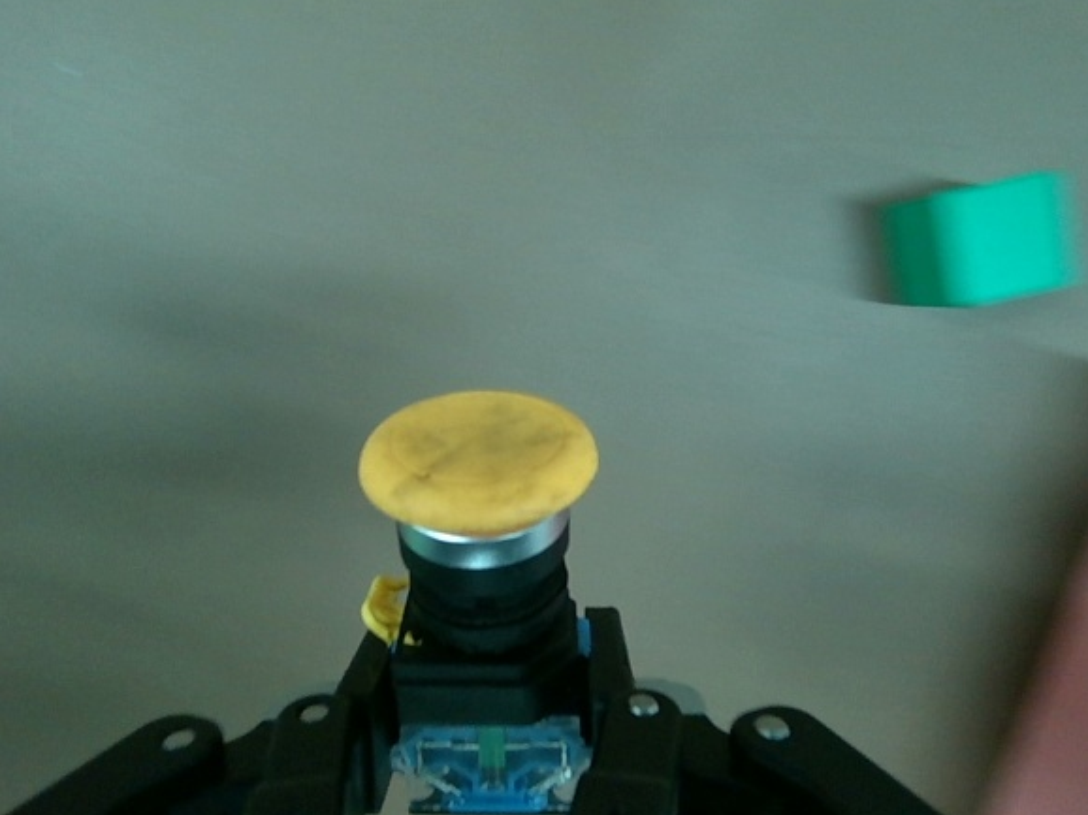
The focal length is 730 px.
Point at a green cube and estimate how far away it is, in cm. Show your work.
Position in the image: (989, 243)
Edge pixels: (971, 187), (994, 302)
Apparent size = √((994 - 971)² + (302 - 187)²) = 117 px
True size ≈ 4.8 cm
Depth = focal length · true size / apparent size = 730 · 4.8 / 117 = 29.9 cm
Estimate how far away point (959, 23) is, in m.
0.335
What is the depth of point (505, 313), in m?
0.345
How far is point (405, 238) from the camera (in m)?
0.338
